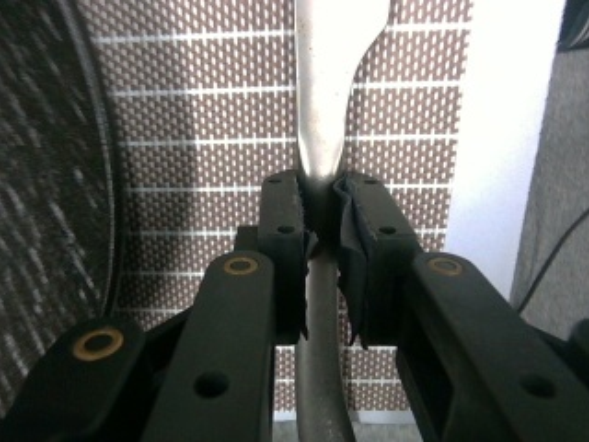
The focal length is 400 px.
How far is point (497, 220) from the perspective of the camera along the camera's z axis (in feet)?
0.359

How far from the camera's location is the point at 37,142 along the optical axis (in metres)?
0.094

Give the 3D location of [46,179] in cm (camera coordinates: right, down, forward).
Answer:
(-6.1, -1.0, 9.6)

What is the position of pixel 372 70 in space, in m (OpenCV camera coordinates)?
(0.019, -0.037, 0.099)

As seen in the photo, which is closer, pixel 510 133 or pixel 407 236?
pixel 407 236

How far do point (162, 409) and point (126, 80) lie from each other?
0.084 m

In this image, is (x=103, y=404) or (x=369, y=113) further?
(x=369, y=113)

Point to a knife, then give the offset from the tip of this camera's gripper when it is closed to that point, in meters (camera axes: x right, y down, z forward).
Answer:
(319, 118), offset (-0.003, -0.030, -0.020)

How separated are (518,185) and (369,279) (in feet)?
0.187

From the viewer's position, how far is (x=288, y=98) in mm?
99

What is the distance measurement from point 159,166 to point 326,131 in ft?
0.153

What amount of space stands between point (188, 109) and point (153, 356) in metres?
0.062

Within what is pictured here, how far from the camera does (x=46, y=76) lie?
0.289ft

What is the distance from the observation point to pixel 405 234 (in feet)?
0.251

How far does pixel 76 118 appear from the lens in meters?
0.091

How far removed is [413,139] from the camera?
0.348 feet

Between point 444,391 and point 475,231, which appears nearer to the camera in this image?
point 444,391

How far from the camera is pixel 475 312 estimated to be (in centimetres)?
6.2
